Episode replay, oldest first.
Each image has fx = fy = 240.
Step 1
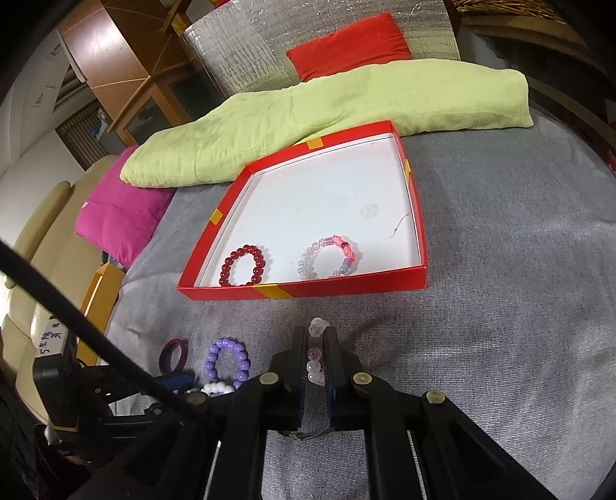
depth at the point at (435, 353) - 13.5 centimeters
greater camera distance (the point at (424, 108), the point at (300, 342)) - The point at (424, 108)
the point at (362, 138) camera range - 31.1 centimeters
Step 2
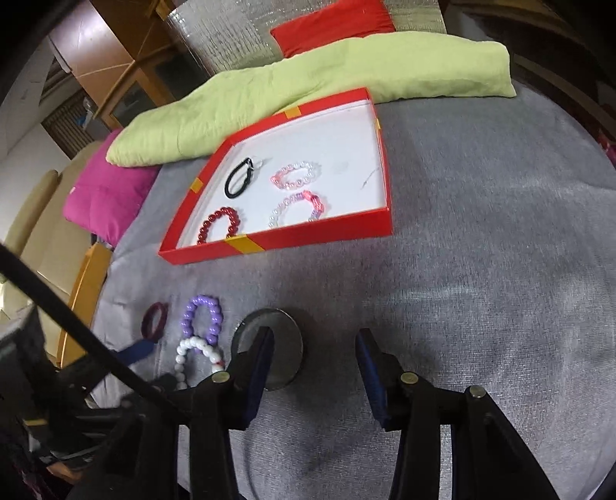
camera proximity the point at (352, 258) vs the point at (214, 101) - The point at (352, 258)
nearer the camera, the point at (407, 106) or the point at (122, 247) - The point at (407, 106)
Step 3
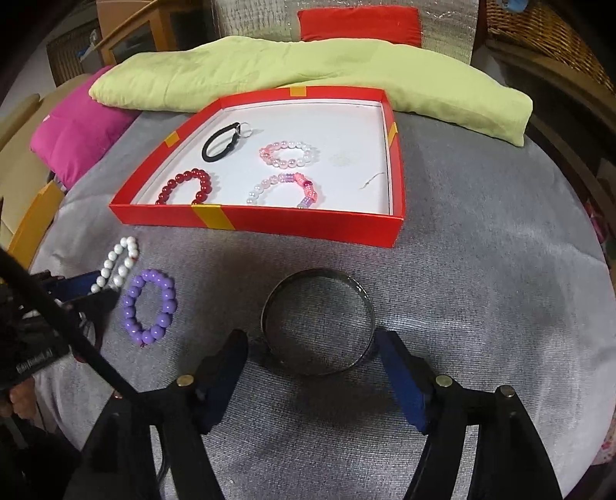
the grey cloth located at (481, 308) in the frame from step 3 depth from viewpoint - 12.5 centimeters
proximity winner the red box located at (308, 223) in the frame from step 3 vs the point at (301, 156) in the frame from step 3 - The red box located at (308, 223) in the frame from step 3
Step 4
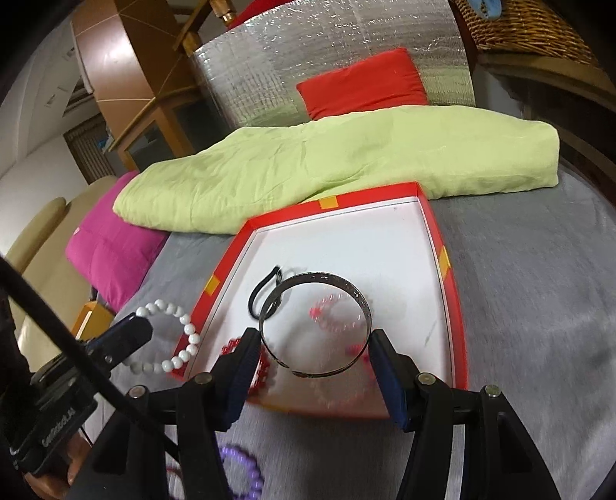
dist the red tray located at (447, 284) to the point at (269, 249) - 23.5 centimeters
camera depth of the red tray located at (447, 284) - 16.7 centimeters
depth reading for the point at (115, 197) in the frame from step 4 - 48.1 centimeters
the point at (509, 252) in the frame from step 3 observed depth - 14.7 centimeters
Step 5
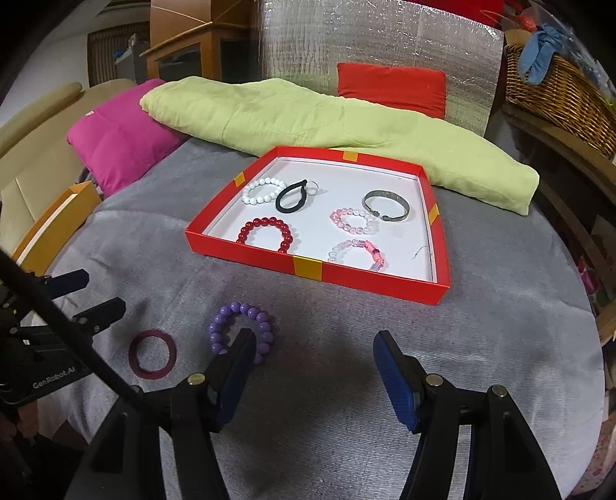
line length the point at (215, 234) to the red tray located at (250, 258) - 7.1 centimeters
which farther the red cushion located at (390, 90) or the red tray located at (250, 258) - The red cushion
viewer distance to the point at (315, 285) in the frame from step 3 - 14.0 centimeters
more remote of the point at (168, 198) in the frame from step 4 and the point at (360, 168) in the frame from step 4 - The point at (168, 198) in the frame from step 4
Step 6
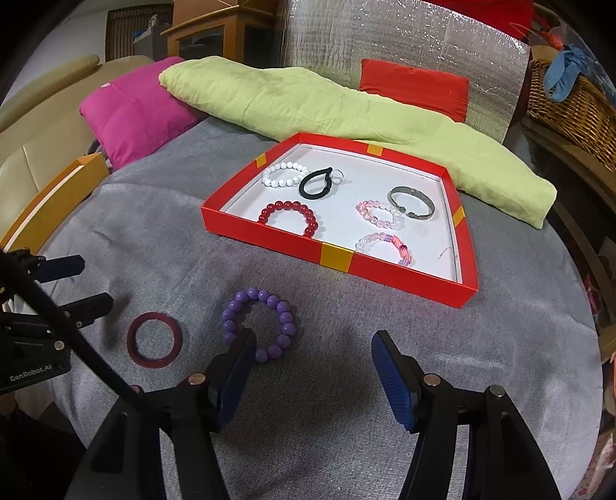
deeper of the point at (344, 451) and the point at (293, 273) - The point at (293, 273)
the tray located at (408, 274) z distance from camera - 17.4 centimeters
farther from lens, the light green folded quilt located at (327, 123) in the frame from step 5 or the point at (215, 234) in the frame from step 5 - The light green folded quilt located at (327, 123) in the frame from step 5
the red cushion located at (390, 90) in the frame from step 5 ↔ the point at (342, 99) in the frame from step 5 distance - 22.7 centimeters
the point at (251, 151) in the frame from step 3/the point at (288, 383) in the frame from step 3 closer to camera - The point at (288, 383) in the frame from step 3
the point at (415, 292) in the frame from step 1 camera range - 16.6 centimeters
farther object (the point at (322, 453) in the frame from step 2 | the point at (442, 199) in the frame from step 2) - The point at (442, 199) in the frame from step 2
